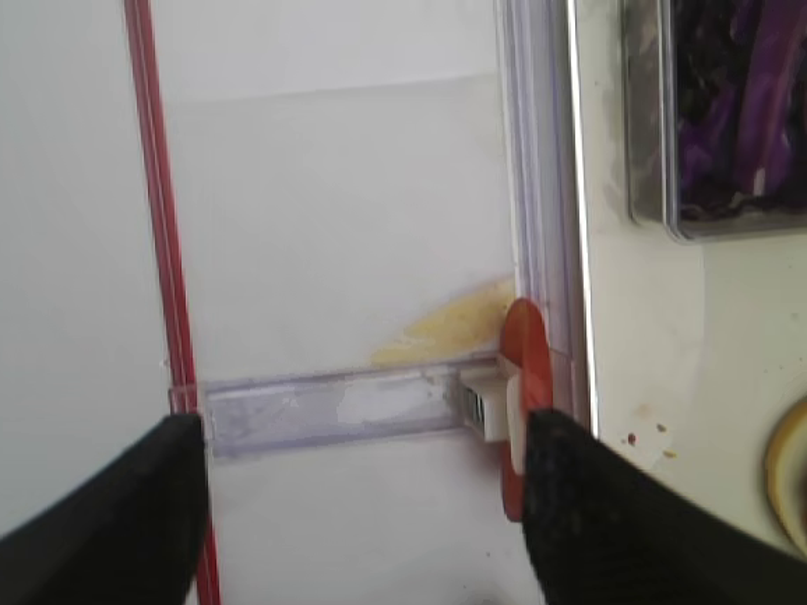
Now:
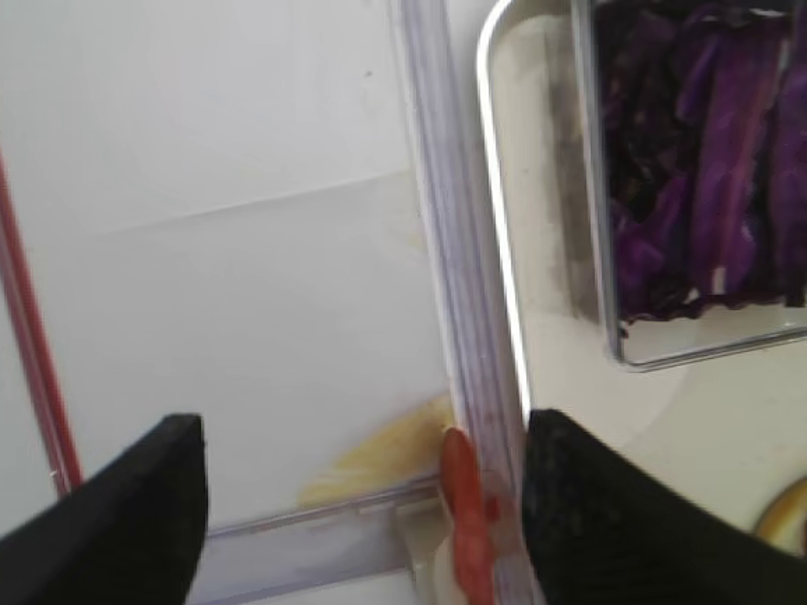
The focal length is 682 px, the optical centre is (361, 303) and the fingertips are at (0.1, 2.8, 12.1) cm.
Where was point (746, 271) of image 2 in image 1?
[783, 176]
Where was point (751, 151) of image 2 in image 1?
[792, 69]
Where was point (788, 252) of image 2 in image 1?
out of view
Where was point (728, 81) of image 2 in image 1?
[774, 8]
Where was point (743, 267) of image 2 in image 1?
[781, 171]
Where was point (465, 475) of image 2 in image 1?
[533, 338]
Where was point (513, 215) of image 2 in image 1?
[583, 120]
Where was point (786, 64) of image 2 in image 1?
out of view
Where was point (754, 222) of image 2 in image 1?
[791, 133]
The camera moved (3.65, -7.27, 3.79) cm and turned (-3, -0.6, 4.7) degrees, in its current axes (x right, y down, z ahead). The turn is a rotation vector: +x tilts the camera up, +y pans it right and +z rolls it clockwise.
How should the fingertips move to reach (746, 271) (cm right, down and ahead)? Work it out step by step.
Same point in image 1: (783, 176)
Lens distortion: small
With the camera's turn undone = (783, 176) rotated by (3, 0.6, -4.7) degrees = (785, 102)
Shift in y = 102 − 271 = -169 px
Pixels from centre = 102 − 303 = -201 px
Depth = (focal length × move down − pixels from centre × move ahead) ÷ shift = (682 × (-7.27) − (-201) × 3.79) ÷ (-169) = (-4958.14 − (-761.79)) ÷ (-169) = -4196.35 ÷ (-169) = 24.8 cm
Right of the camera ≈ 13.8 cm
Down from the camera ≈ -1.1 cm
Offset = (right, down, depth) − fingertips = (13.8, -1.1, 24.8) − (0.1, 2.8, 12.1) = (13.7, -3.9, 12.7) cm
If I closed now, would that point be between the fingertips? no
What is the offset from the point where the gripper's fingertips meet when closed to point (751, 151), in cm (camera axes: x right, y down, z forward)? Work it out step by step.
Same point in image 1: (792, 69)
Lens distortion: small
With the camera's turn undone = (792, 69) rotated by (3, 0.6, -4.7) degrees = (789, -10)
Shift in y = -10 − 151 = -161 px
Pixels from centre = -10 − 303 = -313 px
Depth = (focal length × move down − pixels from centre × move ahead) ÷ shift = (682 × (-7.27) − (-313) × 3.79) ÷ (-161) = (-4958.14 − (-1186.27)) ÷ (-161) = -3771.87 ÷ (-161) = 23.4 cm
Right of the camera ≈ 13.2 cm
Down from the camera ≈ -5.1 cm
Offset = (right, down, depth) − fingertips = (13.2, -5.1, 23.4) − (0.1, 2.8, 12.1) = (13.1, -7.9, 11.3) cm
If I closed now, would that point be between the fingertips? no
